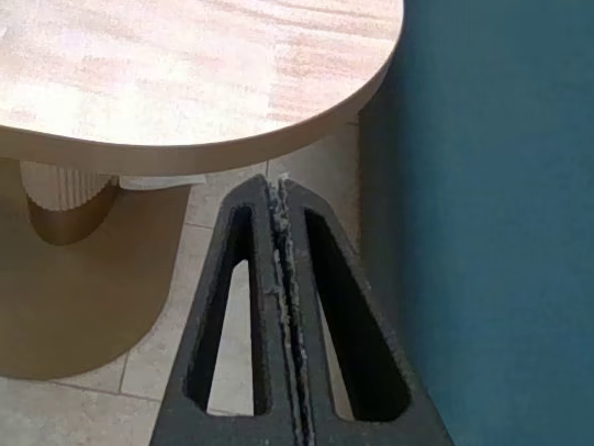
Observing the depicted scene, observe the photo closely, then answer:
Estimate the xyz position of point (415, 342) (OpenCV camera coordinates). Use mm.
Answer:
(104, 109, 659)

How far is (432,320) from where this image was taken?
2.157 feet

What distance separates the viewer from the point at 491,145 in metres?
0.78

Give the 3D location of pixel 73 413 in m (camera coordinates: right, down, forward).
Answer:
(-0.314, 0.266, 0.948)

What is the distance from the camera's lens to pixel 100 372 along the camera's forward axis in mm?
1001

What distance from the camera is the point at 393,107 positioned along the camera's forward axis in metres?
0.85

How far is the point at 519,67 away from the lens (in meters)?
0.87

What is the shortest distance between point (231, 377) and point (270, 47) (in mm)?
764

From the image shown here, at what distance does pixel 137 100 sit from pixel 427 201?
467 millimetres

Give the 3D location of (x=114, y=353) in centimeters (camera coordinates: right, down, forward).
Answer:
(-26.9, 19.1, 100.8)

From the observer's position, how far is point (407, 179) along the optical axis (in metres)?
0.77

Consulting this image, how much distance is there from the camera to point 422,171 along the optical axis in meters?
0.76

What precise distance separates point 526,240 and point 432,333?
14.1 centimetres

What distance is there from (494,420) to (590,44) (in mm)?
528

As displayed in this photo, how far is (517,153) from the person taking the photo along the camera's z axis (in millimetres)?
779

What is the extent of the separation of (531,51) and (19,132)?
73.7 cm

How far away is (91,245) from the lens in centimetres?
110.2
